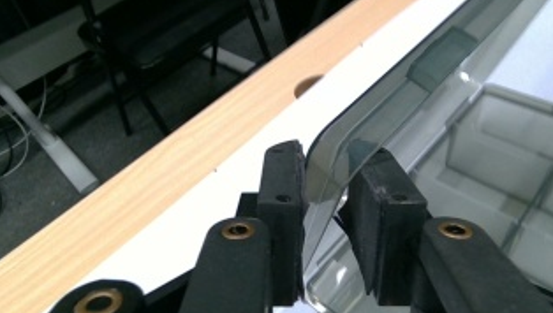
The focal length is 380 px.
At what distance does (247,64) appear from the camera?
162.3 cm

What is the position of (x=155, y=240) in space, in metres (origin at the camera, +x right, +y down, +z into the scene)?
(-0.088, 0.062, 0.284)

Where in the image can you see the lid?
(455, 50)

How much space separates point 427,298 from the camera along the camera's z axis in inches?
2.90

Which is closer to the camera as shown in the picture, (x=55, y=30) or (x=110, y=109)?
(x=55, y=30)

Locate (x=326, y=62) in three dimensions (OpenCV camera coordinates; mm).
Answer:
(58, -106, 436)

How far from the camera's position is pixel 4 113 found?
5.077 feet

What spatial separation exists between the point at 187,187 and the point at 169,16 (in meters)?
0.868

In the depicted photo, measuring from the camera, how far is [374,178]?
87 mm

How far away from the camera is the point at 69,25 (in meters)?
1.357

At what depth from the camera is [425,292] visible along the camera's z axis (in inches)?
2.91

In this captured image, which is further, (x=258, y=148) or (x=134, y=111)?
(x=134, y=111)

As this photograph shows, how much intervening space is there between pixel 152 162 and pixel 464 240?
0.345 meters

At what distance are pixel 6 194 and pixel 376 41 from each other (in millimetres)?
1441

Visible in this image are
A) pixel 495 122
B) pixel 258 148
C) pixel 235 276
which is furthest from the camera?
pixel 258 148

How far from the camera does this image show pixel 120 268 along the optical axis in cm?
27.3

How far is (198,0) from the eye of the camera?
1.123 metres

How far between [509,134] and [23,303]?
0.382 metres
